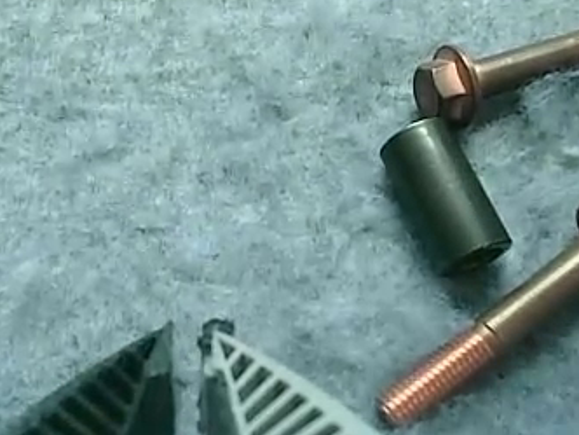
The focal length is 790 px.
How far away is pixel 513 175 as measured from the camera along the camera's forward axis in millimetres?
201

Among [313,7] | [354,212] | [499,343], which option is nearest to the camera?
[499,343]

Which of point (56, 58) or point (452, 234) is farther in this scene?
point (56, 58)

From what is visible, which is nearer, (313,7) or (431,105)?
(431,105)

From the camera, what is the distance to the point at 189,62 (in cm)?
21.5

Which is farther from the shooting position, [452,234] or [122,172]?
[122,172]

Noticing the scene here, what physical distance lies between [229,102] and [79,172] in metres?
0.044

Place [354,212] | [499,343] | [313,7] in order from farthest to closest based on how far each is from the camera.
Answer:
1. [313,7]
2. [354,212]
3. [499,343]

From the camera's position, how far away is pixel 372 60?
21.5 cm

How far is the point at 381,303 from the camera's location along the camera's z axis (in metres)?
0.187

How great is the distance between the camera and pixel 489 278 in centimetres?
19.0

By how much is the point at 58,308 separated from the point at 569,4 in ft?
0.519

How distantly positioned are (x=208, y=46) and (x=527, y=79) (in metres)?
0.084

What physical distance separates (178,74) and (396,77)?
2.30 inches

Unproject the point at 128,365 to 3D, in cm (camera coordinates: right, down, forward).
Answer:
(-2.5, 2.3, 11.9)

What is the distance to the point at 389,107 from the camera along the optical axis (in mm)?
209

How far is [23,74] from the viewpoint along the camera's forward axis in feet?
0.700

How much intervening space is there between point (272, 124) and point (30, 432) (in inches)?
4.87

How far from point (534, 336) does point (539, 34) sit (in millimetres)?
84

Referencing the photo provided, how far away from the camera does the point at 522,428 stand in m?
0.176

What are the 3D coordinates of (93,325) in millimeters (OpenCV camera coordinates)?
(-47, 26, 184)

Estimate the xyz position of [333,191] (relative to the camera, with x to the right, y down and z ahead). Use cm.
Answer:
(1.1, -0.7, 19.9)

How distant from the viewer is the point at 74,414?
0.342 feet
